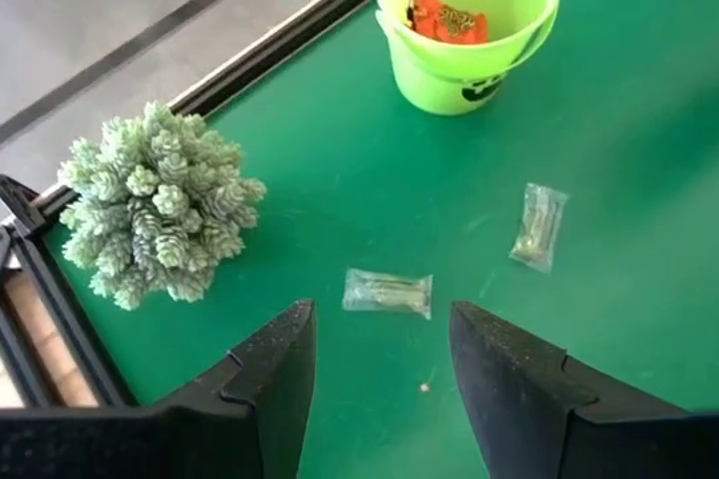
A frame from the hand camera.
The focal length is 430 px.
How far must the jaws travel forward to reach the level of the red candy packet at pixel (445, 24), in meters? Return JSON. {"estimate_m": 0.355}
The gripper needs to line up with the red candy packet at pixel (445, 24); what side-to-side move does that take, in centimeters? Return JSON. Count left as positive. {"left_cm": -8.3}
